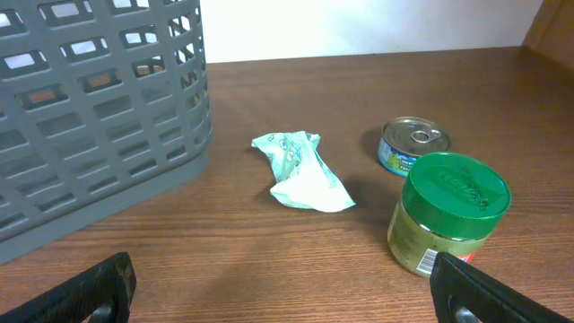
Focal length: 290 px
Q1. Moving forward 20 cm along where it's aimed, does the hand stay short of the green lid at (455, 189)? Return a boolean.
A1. False

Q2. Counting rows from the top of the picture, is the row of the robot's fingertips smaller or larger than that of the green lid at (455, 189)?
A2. Larger

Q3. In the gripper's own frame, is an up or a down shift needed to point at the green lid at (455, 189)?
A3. Down

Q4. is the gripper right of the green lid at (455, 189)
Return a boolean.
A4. False

